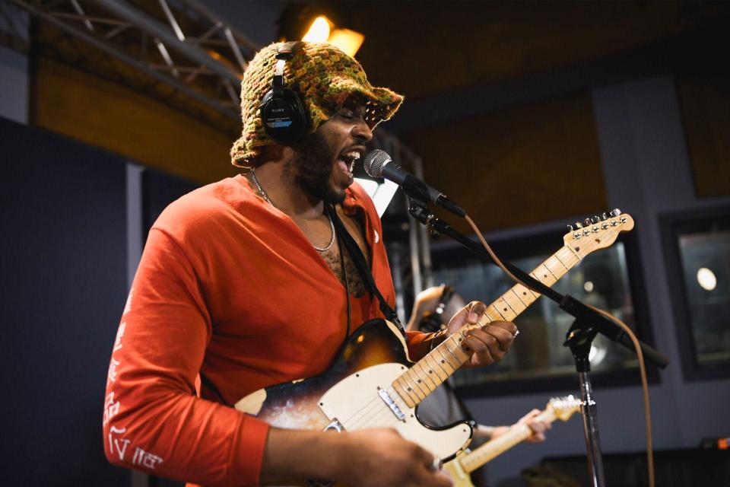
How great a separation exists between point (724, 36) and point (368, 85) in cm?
426

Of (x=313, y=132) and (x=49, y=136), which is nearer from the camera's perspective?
(x=313, y=132)

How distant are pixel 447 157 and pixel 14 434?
4.50 m

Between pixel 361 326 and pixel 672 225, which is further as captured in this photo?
pixel 672 225

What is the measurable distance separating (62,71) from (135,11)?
0.76 metres

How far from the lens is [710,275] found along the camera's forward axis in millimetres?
5012

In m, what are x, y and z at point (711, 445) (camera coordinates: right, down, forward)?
(2.50, 1.46, 4.06)

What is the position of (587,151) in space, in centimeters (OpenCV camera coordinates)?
(213, -88, 537)

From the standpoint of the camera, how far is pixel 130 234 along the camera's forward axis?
360 cm

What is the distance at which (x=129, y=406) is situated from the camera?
3.63ft

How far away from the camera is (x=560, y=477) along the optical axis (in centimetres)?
414

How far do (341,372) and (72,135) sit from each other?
279cm

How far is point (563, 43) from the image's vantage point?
466cm

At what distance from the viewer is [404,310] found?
5652mm

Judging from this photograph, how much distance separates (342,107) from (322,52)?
17 centimetres

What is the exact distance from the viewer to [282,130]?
5.17 ft

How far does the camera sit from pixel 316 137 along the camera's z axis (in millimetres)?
1658

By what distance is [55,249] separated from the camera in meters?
3.05

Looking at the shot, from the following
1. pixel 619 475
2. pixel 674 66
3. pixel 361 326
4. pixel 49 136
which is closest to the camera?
pixel 361 326

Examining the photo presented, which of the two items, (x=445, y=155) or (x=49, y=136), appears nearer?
(x=49, y=136)

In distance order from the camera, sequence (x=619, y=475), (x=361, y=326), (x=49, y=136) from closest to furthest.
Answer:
1. (x=361, y=326)
2. (x=49, y=136)
3. (x=619, y=475)

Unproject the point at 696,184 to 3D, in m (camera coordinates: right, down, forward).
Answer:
(2.96, -0.53, 5.02)

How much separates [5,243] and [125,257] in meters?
0.78
